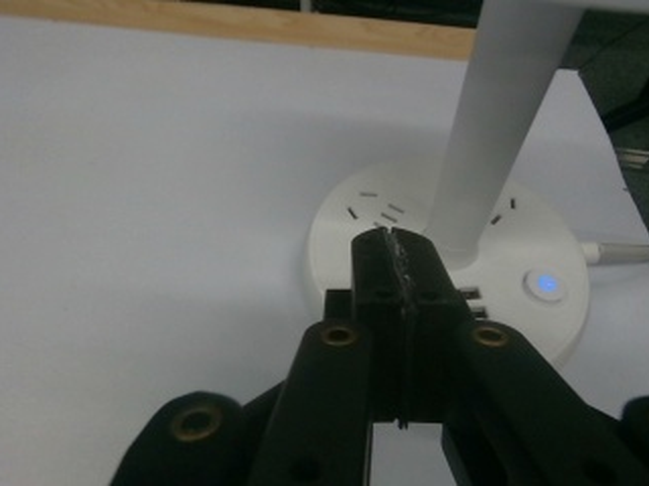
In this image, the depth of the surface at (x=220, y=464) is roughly 5 cm.
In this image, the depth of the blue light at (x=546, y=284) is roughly 17 cm.
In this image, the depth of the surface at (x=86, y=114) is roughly 28 cm.
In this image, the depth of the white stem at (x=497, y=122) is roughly 13 cm.
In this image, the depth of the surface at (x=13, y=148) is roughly 26 cm.
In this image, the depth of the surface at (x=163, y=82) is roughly 30 cm.
